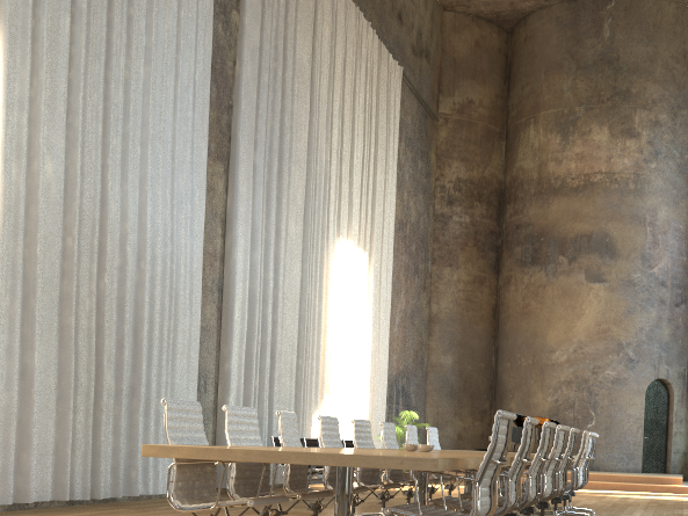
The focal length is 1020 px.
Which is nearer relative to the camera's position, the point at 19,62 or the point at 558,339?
the point at 19,62

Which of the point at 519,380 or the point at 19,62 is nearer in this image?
the point at 19,62

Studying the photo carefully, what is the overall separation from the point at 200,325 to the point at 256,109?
359cm

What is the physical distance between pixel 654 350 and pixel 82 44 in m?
16.8

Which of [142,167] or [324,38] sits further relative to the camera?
[324,38]

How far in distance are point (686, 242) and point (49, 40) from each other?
1802cm

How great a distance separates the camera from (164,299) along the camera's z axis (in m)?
12.5

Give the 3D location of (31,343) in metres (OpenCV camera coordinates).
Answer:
(-2.97, 0.83, 9.99)

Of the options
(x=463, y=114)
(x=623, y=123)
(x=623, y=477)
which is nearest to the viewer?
(x=623, y=477)

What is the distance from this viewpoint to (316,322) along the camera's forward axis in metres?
17.3

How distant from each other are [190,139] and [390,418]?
409 inches

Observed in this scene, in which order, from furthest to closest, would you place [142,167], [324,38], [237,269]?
1. [324,38]
2. [237,269]
3. [142,167]

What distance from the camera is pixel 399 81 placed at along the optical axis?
22.4 m

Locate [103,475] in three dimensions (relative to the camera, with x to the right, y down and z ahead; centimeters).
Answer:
(-262, 235, 1107)

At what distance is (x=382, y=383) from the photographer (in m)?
21.0

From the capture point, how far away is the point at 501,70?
2743 centimetres

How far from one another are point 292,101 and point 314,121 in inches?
32.8

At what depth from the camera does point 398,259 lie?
22.8 m

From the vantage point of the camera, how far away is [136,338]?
38.9 feet

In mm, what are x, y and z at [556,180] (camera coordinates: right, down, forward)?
(5112, -1856, 25041)

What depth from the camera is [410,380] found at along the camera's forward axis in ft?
77.8

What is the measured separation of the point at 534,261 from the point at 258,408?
11.8 m

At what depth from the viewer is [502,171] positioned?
89.3 feet
